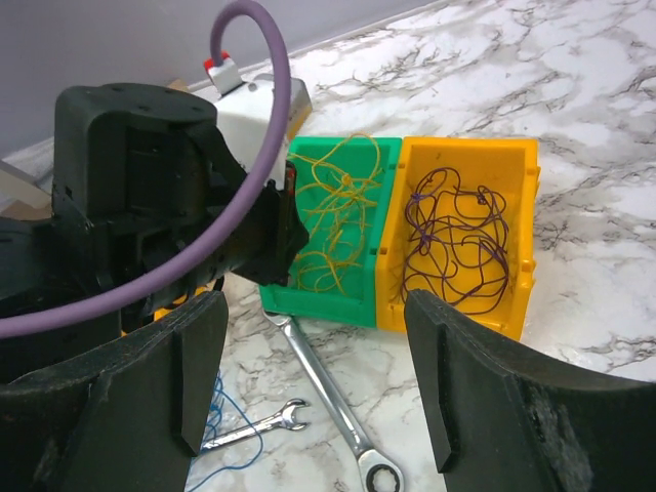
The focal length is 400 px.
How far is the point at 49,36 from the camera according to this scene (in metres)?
0.589

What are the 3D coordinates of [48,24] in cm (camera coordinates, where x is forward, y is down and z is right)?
(57.4, -32.3, -40.7)

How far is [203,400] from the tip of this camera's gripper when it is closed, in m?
0.050

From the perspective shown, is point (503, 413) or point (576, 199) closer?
point (503, 413)

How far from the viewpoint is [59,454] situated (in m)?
0.061

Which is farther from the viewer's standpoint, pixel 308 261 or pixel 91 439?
pixel 308 261

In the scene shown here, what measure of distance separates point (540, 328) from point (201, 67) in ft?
2.032

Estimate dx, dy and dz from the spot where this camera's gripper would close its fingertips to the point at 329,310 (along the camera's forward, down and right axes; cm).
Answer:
(23.5, 3.9, 0.5)

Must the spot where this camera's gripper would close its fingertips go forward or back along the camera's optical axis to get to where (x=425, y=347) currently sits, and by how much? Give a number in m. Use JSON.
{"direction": "back", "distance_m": 0.021}

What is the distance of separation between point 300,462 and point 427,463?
11.5cm

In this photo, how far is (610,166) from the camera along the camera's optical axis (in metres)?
0.400

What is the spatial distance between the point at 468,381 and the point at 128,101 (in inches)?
7.22

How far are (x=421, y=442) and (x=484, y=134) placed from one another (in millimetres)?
333

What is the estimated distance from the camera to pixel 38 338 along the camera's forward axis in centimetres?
17.3

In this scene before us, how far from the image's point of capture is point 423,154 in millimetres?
382

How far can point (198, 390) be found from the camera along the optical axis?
4.71 inches

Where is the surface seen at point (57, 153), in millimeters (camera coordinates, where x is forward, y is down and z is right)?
(191, -46, -131)

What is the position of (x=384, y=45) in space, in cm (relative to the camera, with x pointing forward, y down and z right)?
(57.2, -28.9, 7.7)

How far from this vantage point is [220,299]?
146 millimetres

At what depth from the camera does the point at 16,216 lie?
63.7 centimetres

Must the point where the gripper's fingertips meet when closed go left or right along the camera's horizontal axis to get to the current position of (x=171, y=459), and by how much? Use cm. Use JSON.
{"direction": "left", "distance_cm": 3.4}

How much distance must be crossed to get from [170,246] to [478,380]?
7.36 inches

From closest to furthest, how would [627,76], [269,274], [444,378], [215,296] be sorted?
[444,378]
[215,296]
[269,274]
[627,76]

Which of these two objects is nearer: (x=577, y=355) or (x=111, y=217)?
(x=111, y=217)

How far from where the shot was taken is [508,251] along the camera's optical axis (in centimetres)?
37.6

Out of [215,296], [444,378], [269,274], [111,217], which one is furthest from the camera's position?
[269,274]

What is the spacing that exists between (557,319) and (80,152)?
14.79 inches
